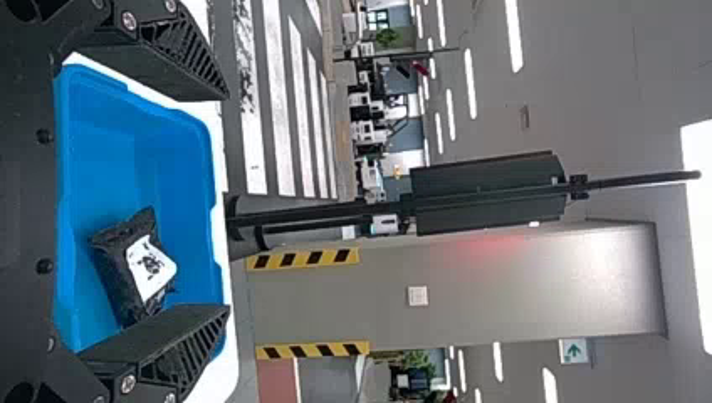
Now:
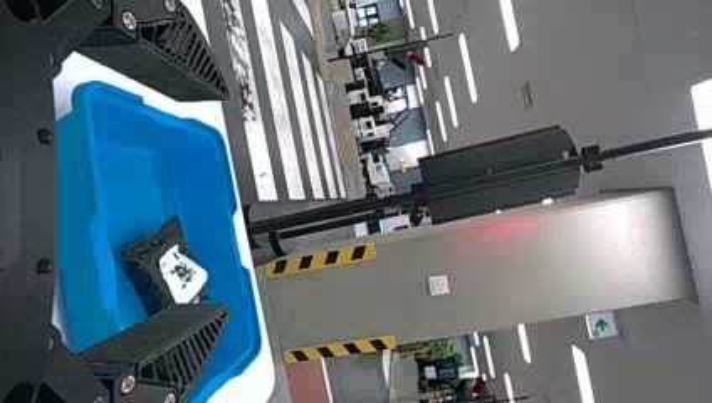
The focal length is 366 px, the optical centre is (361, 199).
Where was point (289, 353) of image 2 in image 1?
[262, 349]
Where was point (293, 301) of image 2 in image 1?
[271, 297]
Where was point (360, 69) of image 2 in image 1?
[364, 73]
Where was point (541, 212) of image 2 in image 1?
[527, 234]
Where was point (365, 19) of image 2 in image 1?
[374, 23]
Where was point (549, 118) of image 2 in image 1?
[544, 143]
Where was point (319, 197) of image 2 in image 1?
[310, 195]
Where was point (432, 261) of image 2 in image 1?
[415, 271]
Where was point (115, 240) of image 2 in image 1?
[81, 227]
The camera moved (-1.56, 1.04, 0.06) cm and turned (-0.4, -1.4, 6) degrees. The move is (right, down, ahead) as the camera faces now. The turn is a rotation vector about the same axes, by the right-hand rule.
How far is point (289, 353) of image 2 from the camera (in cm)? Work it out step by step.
Match in image 1: (262, 349)
Lens distortion: small
Without the rotation = (262, 349) rotated by (0.4, 1.4, -6) degrees = (288, 354)
Disparity in x = 288 - 289 = -1 px, too small to triangulate
Depth ≈ 254.2 cm
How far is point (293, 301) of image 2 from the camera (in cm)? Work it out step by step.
Match in image 1: (271, 297)
Lens distortion: small
Without the rotation = (271, 297) rotated by (0.4, 1.4, -6) degrees = (291, 302)
Disparity in x = 291 - 293 = -2 px, too small to triangulate
Depth ≈ 254.3 cm
